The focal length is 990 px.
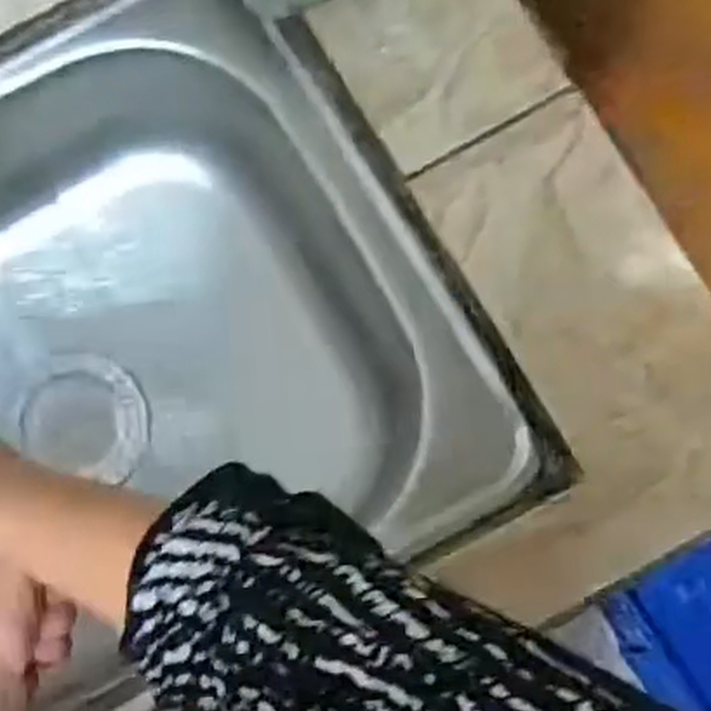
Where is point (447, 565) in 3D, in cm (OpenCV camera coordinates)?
(5.0, 11.9, 55.6)

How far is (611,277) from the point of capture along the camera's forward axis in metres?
0.588

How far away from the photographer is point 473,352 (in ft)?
1.920

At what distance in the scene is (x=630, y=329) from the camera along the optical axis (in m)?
0.577

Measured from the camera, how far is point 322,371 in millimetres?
688

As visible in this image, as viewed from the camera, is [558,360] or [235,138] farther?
[235,138]

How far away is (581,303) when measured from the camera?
0.585m

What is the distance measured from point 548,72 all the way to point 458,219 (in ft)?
0.331

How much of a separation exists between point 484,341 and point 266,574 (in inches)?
10.57

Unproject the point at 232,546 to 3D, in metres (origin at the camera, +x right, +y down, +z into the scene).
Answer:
(-0.046, 0.071, 0.359)

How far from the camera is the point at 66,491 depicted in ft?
1.677

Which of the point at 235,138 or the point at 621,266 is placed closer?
the point at 621,266

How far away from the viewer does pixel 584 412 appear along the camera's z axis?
1.844 feet

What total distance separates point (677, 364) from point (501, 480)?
0.111m

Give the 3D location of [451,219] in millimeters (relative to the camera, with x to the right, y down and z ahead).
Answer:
(51, -75, 588)

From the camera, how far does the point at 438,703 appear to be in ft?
0.968

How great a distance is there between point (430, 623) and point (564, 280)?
31.2 cm

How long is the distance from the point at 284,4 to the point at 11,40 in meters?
0.166

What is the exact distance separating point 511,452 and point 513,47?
0.232 meters

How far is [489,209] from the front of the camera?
0.594 meters
